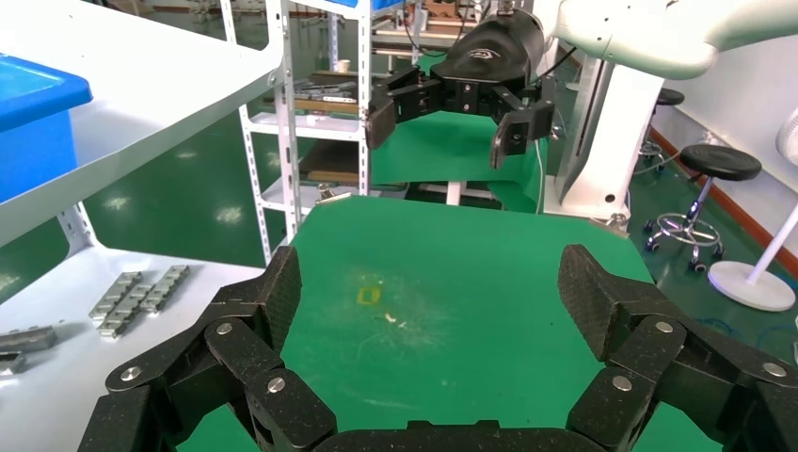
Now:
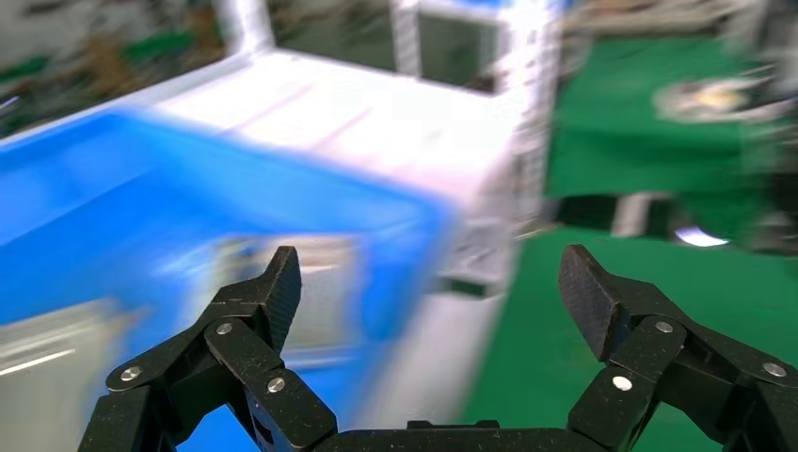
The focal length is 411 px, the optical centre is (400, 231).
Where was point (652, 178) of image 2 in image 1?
[462, 168]
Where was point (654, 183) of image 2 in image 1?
[464, 172]
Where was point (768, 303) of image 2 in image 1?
[512, 248]
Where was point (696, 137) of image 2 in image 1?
[493, 130]
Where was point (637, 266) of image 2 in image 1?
[414, 224]
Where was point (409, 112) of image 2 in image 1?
[160, 57]
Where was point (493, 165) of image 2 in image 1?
[225, 99]
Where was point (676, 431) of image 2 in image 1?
[415, 355]
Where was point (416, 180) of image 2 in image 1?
[135, 111]
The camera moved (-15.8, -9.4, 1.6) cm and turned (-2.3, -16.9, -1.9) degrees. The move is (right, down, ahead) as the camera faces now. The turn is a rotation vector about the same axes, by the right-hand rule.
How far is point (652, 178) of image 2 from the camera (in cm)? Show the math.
Same point in image 1: (462, 168)
Lens distortion: small
Corrected for the turn = (462, 168) rotated by (2.3, 16.9, 1.9) degrees = (600, 148)
Disparity in x = 600 - 652 = -52 px
Pixels from centre = 600 - 400 = 200 px
Depth = (focal length * move right - pixels from centre * move ahead) / disparity = (411 * (-15.8) - 200 * 1.6) / (-52) = (-6493.8 - 320) / (-52) = -6813.8 / (-52) = 131.0 cm
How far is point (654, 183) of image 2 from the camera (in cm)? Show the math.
Same point in image 1: (464, 172)
Lens distortion: small
Corrected for the turn = (464, 172) rotated by (2.3, 16.9, 1.9) degrees = (602, 153)
Disparity in x = 602 - 654 = -52 px
Pixels from centre = 602 - 400 = 202 px
Depth = (focal length * move right - pixels from centre * move ahead) / disparity = (411 * (-15.8) - 202 * 1.6) / (-52) = (-6493.8 - 323.2) / (-52) = -6817 / (-52) = 131.1 cm
